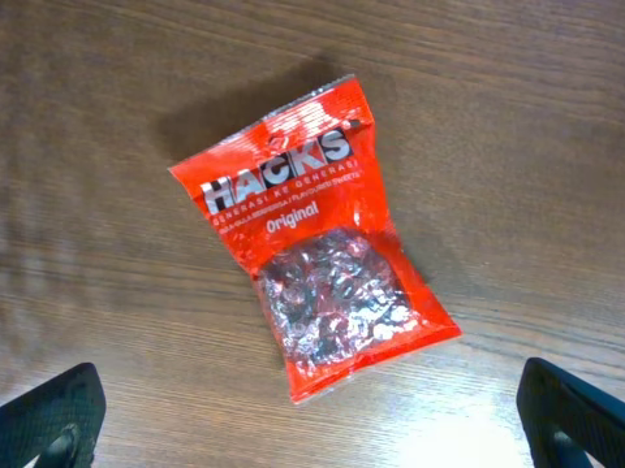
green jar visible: No
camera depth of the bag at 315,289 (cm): 23.6
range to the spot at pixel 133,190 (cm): 25.9
